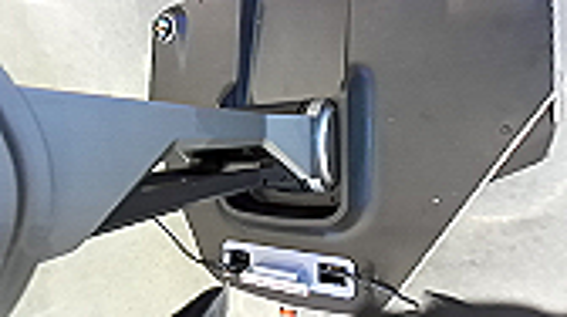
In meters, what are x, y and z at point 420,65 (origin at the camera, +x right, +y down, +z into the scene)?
(0.173, -0.117, 0.385)

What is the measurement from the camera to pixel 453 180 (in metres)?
0.360

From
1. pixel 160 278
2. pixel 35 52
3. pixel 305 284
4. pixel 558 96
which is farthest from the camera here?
pixel 35 52

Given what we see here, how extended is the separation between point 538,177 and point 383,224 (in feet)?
1.282

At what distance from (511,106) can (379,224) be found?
20.1 cm

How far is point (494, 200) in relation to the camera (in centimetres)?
60.0

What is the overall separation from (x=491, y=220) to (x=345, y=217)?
15.30 inches

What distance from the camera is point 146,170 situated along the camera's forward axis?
0.174m

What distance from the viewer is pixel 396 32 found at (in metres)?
0.399

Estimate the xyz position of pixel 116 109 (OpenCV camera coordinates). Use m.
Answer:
(-0.087, -0.026, 0.161)

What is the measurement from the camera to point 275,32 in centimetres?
53.9

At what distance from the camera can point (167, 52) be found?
609 mm

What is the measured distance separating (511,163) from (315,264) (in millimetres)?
290

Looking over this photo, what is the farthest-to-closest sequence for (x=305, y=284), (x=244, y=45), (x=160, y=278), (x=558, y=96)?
(x=160, y=278)
(x=244, y=45)
(x=305, y=284)
(x=558, y=96)

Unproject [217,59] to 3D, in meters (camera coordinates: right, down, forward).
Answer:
(-0.117, -0.179, 0.550)

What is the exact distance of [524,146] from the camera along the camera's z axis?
35.6 cm

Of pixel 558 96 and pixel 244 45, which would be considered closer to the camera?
pixel 558 96

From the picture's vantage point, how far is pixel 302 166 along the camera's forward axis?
1.110ft

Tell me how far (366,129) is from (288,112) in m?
0.106

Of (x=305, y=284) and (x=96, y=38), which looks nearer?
(x=305, y=284)

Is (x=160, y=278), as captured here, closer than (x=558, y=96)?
No

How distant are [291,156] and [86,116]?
0.677 feet

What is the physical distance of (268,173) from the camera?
314 mm
